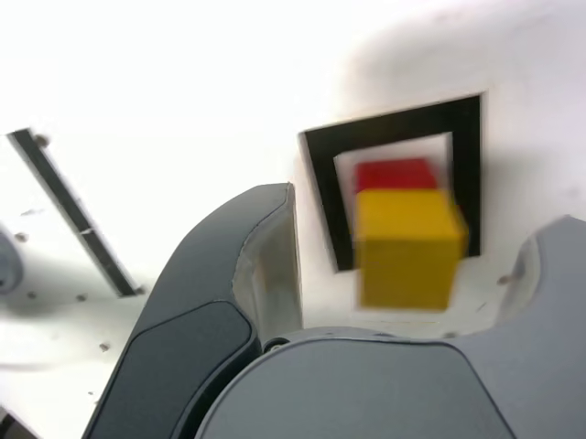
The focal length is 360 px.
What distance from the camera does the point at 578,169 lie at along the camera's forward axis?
0.19 meters

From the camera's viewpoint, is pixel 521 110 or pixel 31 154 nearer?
pixel 521 110

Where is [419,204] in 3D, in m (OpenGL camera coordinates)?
(0.059, 0.007, -0.162)

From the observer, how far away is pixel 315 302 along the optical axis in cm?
27.5

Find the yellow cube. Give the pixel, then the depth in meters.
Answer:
[406, 248], 0.145 meters

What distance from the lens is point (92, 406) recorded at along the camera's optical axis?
1.397 ft

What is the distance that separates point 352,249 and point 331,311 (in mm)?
62

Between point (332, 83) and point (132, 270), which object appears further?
point (132, 270)

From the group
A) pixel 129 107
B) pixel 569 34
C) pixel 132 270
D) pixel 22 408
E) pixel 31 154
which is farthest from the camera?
pixel 22 408

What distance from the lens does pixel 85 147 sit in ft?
0.76

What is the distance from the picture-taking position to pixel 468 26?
0.543 ft

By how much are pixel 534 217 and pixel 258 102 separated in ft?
0.58

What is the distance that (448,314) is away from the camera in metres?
0.26

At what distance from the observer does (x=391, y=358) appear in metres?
0.06

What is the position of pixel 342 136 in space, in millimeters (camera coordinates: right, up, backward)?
(30, 47, -203)

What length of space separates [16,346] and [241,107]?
37.2 centimetres

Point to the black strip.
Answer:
(73,213)

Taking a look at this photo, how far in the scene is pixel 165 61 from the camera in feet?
0.64

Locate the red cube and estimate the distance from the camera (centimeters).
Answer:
(395,175), 19.0 centimeters
